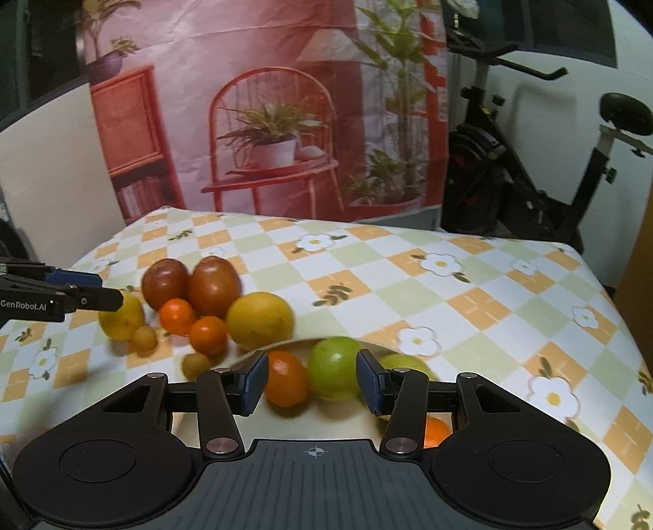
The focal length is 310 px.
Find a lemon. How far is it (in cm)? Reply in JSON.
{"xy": [261, 320], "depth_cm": 24.3}
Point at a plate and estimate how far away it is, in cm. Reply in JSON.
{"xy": [286, 424], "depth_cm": 20.5}
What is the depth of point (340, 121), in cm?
91.9
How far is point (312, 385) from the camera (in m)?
0.208
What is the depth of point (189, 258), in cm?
44.1
